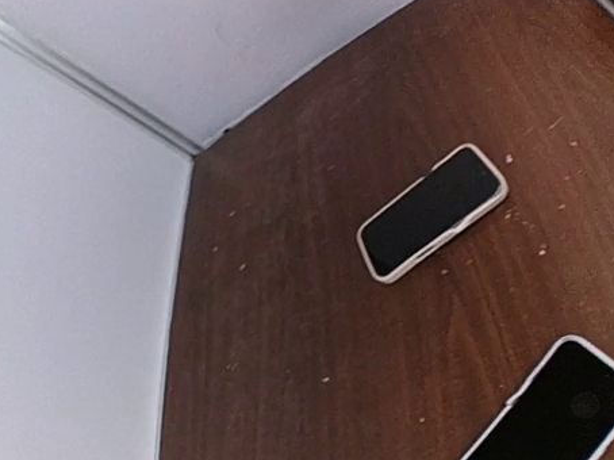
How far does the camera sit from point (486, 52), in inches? 18.9 inches
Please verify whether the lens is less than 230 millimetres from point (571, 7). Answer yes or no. no
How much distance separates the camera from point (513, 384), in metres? 0.301 metres
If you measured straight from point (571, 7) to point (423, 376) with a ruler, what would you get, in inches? 17.0 inches
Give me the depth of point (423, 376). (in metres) 0.355 metres
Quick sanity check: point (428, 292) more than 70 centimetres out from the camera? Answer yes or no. no
